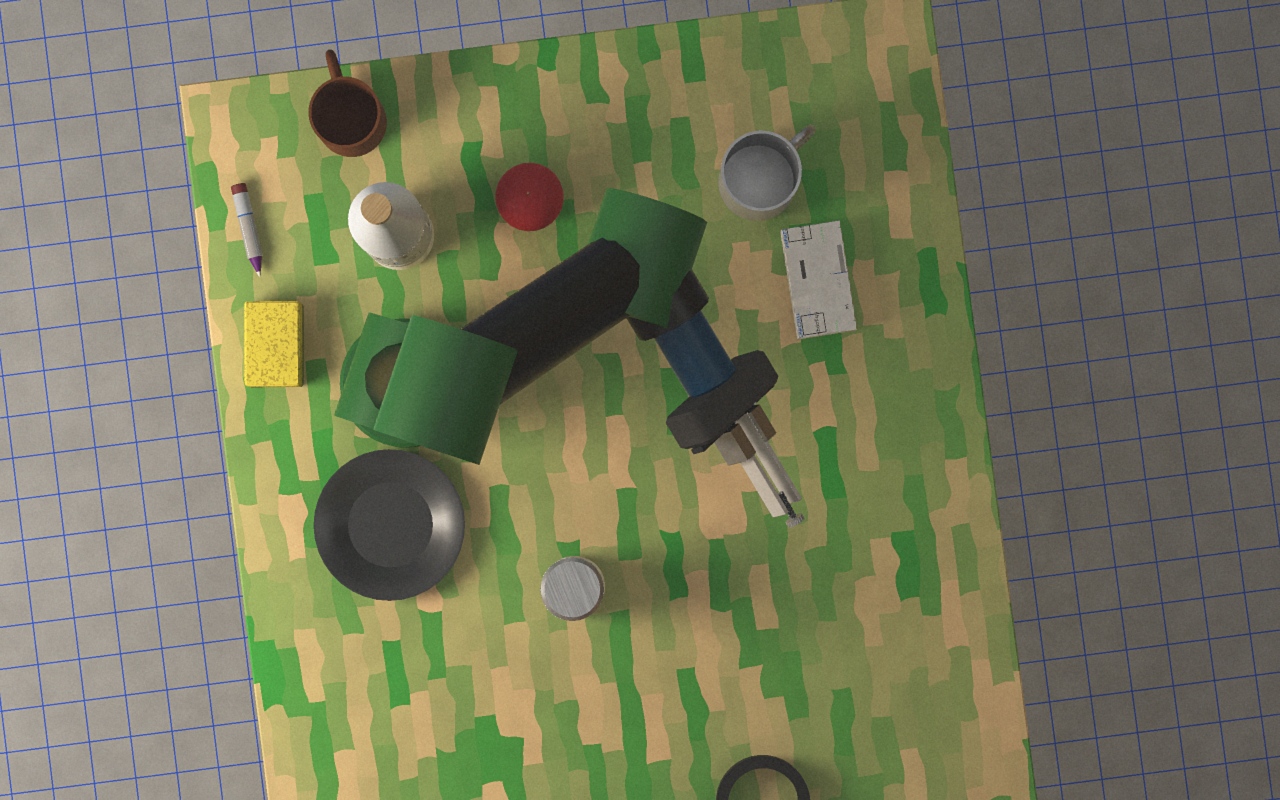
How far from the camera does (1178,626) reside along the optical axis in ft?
13.131

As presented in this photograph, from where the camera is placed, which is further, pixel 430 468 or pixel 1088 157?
pixel 1088 157

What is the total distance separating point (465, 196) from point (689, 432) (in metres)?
0.451

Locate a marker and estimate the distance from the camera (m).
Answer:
[247,225], 3.336 m

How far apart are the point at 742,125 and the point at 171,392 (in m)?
1.015

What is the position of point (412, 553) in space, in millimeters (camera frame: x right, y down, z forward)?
(-246, 166, 3337)

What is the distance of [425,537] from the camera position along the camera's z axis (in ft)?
10.949

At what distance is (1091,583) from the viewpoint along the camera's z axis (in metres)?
4.004

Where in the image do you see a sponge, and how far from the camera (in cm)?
[273, 344], 331.0 cm

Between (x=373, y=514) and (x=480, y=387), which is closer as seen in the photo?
(x=480, y=387)

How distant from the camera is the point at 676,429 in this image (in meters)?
3.077

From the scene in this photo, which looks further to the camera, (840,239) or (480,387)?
(840,239)

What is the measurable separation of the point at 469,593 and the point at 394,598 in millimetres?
82

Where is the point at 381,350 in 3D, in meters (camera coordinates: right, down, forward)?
(-0.267, -0.051, 3.194)

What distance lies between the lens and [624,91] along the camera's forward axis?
3.358 meters

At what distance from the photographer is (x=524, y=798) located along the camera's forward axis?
10.930 ft

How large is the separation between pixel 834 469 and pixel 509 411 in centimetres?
35.7

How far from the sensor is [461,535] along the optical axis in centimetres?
332.1

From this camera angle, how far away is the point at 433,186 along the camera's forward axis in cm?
335.5
